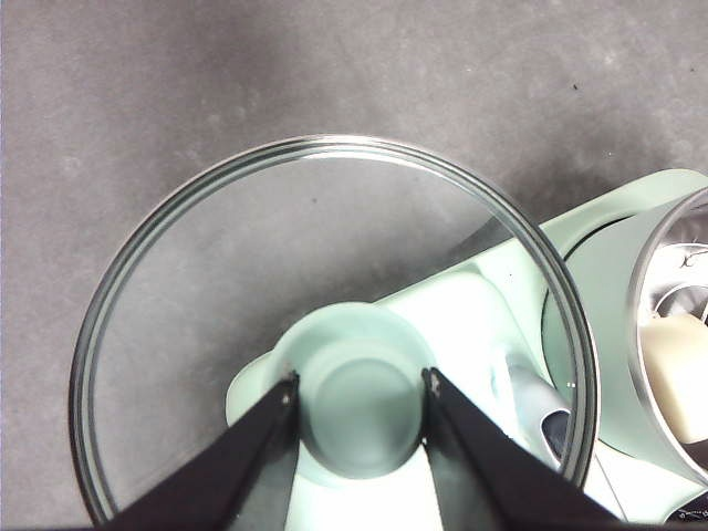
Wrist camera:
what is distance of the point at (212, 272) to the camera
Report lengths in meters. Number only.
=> 0.350
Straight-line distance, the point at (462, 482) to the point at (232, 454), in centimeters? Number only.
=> 4.0
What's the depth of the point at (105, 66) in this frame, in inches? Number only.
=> 14.1
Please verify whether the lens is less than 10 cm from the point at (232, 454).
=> Yes
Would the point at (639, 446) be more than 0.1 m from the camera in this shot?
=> Yes
